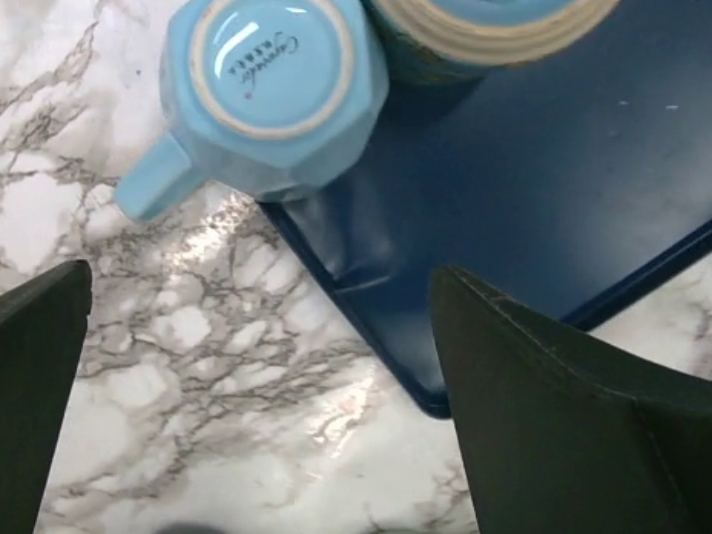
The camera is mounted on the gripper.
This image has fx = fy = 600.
The sideways correction needed to align the end effector with the light blue mug at (273, 77) is 0.4 centimetres right.
With respect to the gripper tips, the lateral displacement of the dark blue tray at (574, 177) is 14.3 centimetres right.
